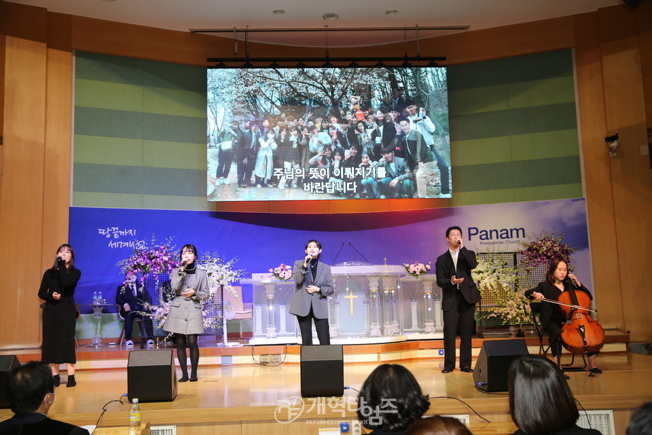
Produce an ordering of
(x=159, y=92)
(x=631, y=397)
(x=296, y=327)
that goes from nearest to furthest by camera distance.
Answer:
(x=631, y=397)
(x=296, y=327)
(x=159, y=92)

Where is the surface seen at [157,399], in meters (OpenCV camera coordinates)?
(-1.41, 1.52, 4.55)

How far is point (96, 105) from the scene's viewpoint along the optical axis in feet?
28.9

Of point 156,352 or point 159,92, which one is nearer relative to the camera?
point 156,352

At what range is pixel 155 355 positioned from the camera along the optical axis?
4617 millimetres

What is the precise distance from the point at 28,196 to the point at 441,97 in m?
6.64

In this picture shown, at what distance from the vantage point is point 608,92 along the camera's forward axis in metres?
8.70

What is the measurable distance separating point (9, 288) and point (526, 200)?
26.7ft

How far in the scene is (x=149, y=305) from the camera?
816 cm

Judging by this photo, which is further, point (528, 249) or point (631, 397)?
point (528, 249)

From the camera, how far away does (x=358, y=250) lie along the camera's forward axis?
995 cm

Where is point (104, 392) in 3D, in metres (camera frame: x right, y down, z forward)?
(-2.16, 1.71, 5.32)

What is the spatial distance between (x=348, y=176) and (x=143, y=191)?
11.2 ft

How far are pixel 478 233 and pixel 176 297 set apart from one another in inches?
217

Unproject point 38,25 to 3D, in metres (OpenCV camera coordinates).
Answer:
(-4.39, -2.93, 8.30)

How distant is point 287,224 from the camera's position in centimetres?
997

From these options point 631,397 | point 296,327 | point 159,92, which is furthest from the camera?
point 159,92

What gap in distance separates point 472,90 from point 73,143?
677cm

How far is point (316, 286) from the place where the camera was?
596 centimetres

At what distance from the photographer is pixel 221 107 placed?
352 inches

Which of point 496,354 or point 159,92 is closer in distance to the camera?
point 496,354

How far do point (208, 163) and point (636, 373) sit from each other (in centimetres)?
651

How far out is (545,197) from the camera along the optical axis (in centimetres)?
907
